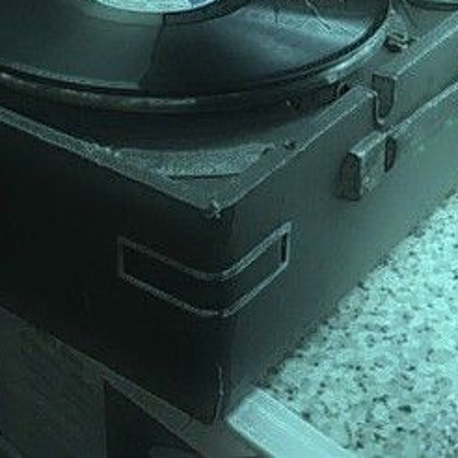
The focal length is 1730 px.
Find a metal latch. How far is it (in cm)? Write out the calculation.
Pixel: (365, 164)
Opposite edges: (341, 196), (390, 134)
Span in pixels = sqrt((390 - 341)**2 + (196 - 134)**2) = 79 px
True span ~ 4.6 cm
Depth = focal length * true span / span in pixels = 1730 * 4.6 / 79 = 100.7 cm
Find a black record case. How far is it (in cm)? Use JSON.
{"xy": [77, 172], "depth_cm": 96.7}
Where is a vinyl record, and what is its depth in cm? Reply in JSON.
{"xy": [142, 15], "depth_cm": 112.6}
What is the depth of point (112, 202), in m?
0.959
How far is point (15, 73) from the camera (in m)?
1.054
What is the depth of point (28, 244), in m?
1.021
